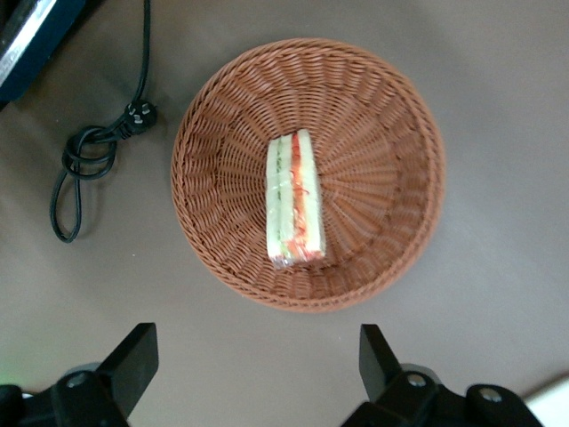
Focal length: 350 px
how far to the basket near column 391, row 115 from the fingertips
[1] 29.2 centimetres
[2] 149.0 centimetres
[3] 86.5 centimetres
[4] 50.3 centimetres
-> 1
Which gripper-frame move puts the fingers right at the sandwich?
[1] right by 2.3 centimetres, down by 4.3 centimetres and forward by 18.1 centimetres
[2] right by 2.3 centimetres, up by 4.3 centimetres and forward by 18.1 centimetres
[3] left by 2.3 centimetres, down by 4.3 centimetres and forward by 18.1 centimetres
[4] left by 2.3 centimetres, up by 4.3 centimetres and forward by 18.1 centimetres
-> 2
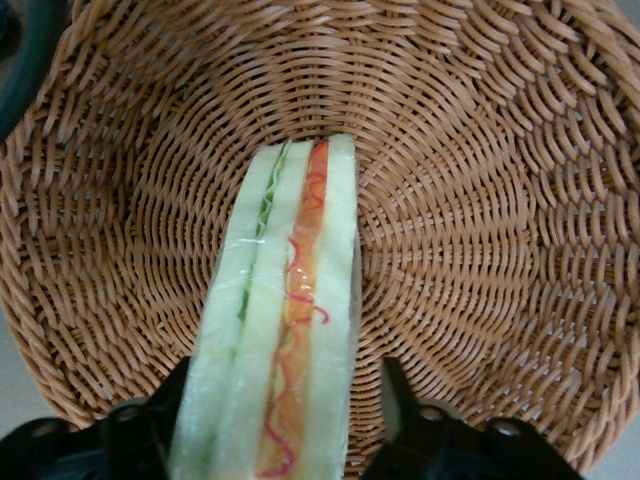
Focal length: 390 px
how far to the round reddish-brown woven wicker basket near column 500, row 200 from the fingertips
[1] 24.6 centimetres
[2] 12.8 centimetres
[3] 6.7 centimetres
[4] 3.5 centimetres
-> 2
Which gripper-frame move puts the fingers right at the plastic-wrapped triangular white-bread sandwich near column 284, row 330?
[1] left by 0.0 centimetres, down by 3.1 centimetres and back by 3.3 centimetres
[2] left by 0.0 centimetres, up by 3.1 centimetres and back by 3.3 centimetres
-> 2
